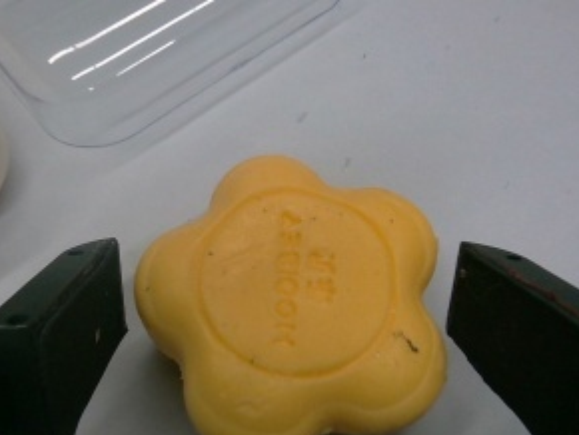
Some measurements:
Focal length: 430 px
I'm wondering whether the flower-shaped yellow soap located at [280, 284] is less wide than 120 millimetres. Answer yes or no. Yes.
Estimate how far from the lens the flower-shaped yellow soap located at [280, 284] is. Looks like 80 millimetres.
